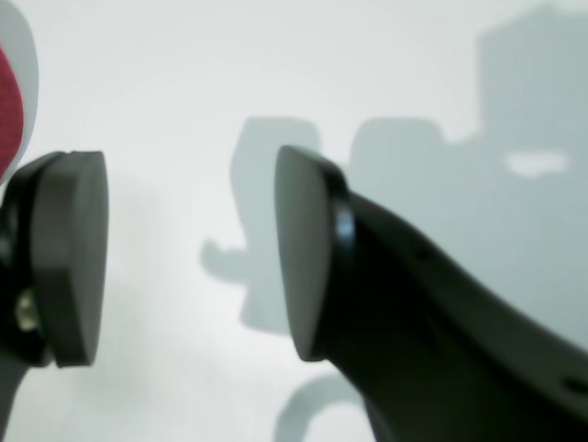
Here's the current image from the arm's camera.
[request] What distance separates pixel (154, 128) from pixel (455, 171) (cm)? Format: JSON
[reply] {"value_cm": 14.4}
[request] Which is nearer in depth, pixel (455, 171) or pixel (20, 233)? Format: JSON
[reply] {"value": "pixel (20, 233)"}
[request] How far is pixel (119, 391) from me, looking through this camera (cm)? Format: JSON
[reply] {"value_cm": 25.5}
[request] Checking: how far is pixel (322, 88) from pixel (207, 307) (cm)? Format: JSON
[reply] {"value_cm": 12.0}
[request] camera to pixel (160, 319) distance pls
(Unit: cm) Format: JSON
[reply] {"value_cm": 25.2}
